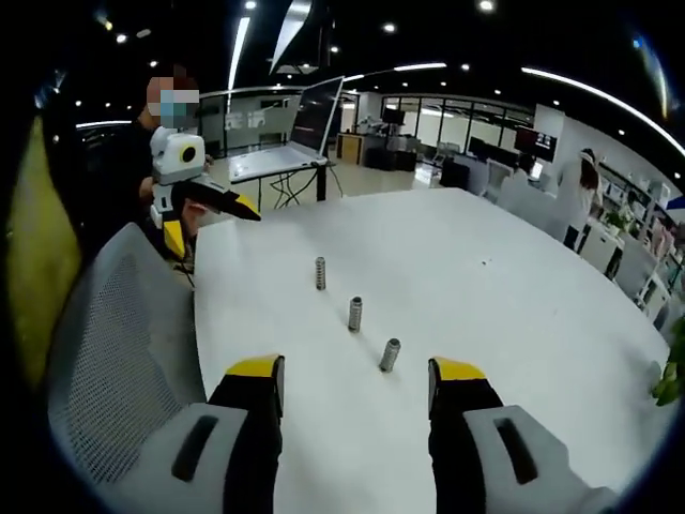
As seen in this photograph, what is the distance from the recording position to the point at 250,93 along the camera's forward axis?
4.151 m

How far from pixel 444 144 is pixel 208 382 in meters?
5.896

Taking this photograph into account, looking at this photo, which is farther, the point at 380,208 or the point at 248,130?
the point at 248,130

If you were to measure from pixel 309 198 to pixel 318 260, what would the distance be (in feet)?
8.500

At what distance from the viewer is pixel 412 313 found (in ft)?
1.116

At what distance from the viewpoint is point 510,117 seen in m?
3.761

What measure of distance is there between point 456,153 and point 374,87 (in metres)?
2.926

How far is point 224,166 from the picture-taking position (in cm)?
428.3

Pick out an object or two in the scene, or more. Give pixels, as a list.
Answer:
- mesh chair [118, 353]

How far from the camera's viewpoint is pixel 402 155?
4.659 m

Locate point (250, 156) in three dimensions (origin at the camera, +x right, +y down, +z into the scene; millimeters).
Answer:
(-344, -360, 664)

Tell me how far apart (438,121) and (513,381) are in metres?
6.250

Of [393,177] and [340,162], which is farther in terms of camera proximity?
[340,162]

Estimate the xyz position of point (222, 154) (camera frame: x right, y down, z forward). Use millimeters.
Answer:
(-3329, -2759, 4680)

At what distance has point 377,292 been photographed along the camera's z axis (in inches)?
14.77

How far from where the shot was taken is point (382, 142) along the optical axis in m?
4.526

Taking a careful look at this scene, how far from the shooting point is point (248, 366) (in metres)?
0.086

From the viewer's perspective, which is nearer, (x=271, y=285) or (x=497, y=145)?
(x=271, y=285)
